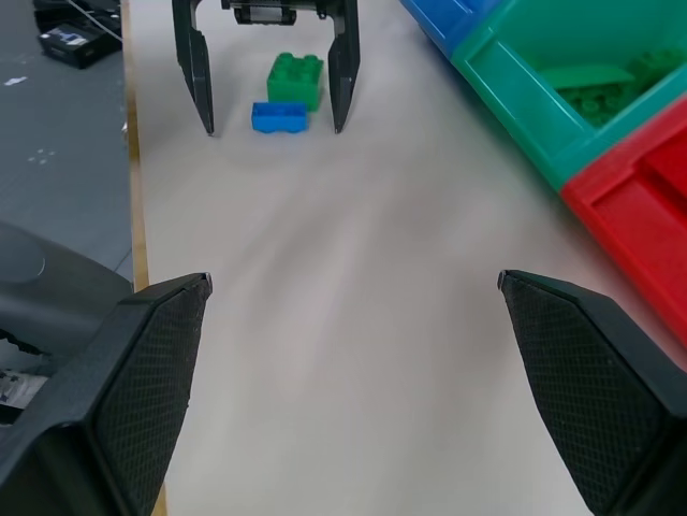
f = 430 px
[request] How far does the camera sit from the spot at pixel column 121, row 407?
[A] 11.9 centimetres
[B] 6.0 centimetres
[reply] B
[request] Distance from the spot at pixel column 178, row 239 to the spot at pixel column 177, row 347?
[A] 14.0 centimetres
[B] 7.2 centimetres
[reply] A
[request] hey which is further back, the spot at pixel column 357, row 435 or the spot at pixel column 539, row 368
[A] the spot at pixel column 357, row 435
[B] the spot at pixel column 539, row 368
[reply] A
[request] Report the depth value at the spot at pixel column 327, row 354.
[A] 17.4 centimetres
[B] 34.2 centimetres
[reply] A
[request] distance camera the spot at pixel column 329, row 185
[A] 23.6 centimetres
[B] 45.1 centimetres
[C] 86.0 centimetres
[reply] A
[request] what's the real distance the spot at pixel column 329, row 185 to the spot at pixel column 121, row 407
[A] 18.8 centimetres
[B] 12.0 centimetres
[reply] A
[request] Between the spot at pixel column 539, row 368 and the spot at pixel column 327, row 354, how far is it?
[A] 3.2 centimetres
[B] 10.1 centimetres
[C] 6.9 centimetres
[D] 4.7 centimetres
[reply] B
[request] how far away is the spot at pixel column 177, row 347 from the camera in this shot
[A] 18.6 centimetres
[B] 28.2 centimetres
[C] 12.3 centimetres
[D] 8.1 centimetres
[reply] D
